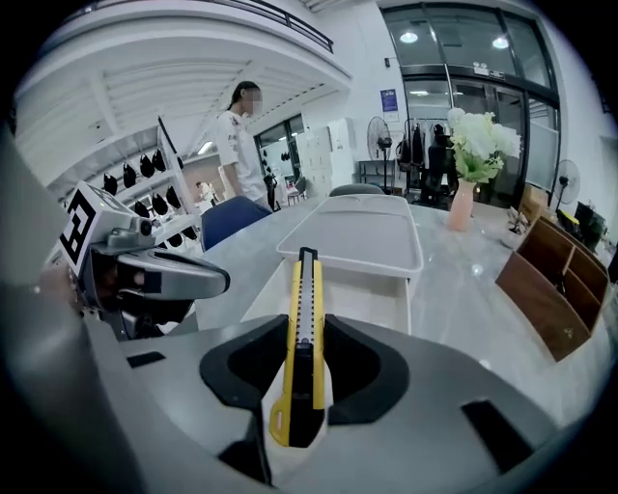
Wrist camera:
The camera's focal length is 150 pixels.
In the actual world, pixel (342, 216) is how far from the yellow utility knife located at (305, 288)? Somewhere around 19.2 cm.
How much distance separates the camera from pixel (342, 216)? Maybe 27.2 cm.
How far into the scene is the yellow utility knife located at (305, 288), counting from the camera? It's roughly 11.5 cm from the lens.
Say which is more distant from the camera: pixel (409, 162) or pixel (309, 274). Pixel (409, 162) is more distant.
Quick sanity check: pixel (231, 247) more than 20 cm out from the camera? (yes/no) Yes
